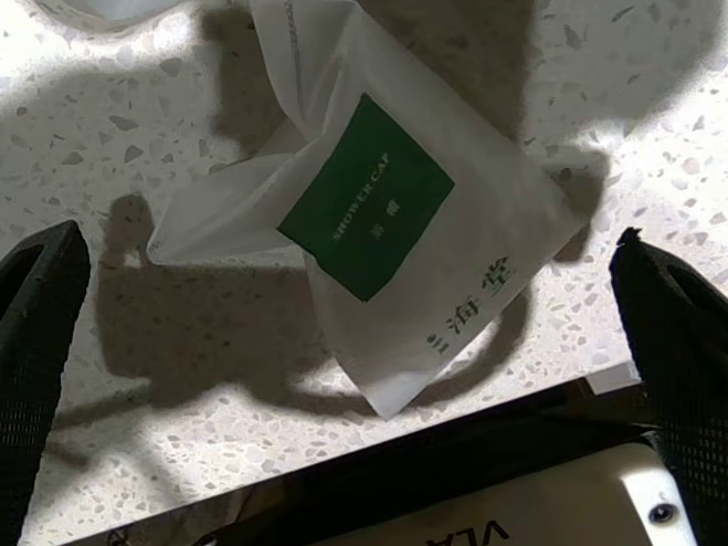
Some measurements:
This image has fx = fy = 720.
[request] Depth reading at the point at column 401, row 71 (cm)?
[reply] 13.2
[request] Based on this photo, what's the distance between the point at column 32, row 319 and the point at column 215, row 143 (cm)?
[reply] 6.8
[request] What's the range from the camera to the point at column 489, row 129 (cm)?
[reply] 15.0
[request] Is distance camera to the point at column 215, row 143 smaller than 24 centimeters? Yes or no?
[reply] yes
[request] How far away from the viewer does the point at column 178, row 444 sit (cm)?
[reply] 20.0
